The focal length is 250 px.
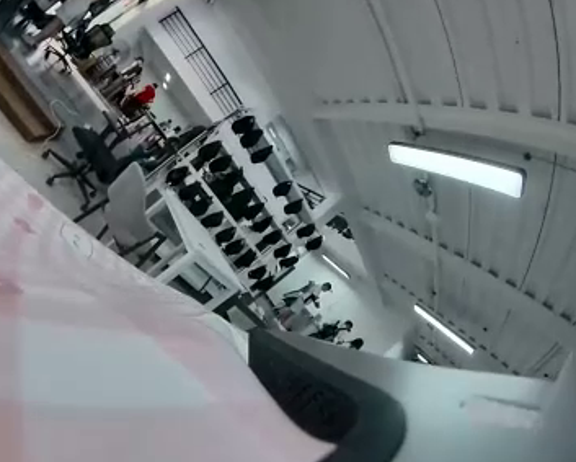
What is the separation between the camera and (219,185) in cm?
234.6

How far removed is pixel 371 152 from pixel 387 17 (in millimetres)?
1543

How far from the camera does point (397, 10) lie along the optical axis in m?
1.340

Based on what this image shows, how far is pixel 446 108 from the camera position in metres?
1.647

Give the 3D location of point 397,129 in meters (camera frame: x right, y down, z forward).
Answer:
(1.092, -0.957, 2.261)

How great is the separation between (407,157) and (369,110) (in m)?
0.644

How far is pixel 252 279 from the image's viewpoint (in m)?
2.965

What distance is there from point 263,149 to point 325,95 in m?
1.113

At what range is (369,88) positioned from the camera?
7.053 ft

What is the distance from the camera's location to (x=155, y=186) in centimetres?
192.0

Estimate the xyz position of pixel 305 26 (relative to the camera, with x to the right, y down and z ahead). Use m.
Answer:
(0.272, -2.021, 2.034)

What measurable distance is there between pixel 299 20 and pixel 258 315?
9.453 ft

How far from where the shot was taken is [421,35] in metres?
1.374

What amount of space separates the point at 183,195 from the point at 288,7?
219.1 cm

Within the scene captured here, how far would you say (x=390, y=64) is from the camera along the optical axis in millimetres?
1771

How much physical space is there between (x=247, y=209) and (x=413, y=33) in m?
2.129

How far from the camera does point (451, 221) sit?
250.4cm

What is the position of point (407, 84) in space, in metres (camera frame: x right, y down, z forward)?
(1.013, -1.157, 1.773)
